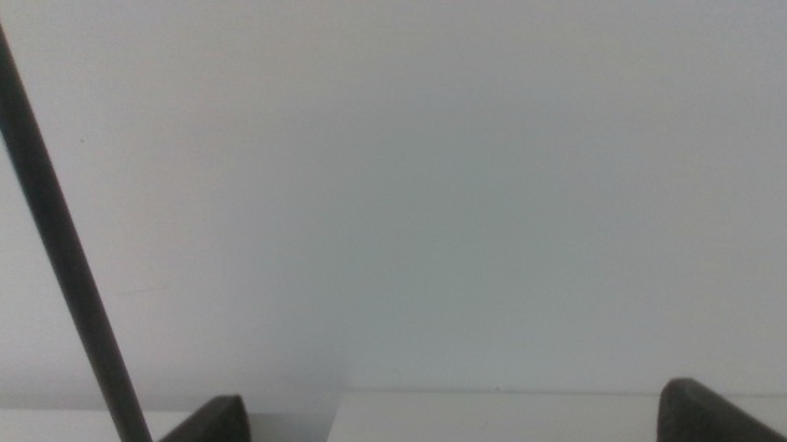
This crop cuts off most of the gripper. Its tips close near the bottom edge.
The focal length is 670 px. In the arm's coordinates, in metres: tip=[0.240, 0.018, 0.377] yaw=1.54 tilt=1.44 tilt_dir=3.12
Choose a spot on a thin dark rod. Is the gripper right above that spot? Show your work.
Thin dark rod: pixel (58, 237)
Spot straight below the gripper: below the image
Gap right in the image ~ -0.217 m
Gap up in the image ~ 0.241 m
Image right, in the arm's axes = (cos(yaw), sin(yaw)) = (cos(1.54), sin(1.54)) = (0.031, 1.000)
Image up, in the arm's axes = (-sin(yaw), cos(yaw)) = (-1.000, 0.031)
Move = gap right * image right + gap up * image up = -0.217 * (0.031, 1.000) + 0.241 * (-1.000, 0.031) = (-0.248, -0.210) m
Goal = tip + move = (0.240, 0.018) + (-0.248, -0.210) = (-0.008, -0.192) m
Length of the move = sqrt((-0.248)**2 + (-0.210)**2) = 0.325 m
Lined up (within 0.02 m)? 0.325 >= 0.02, so no
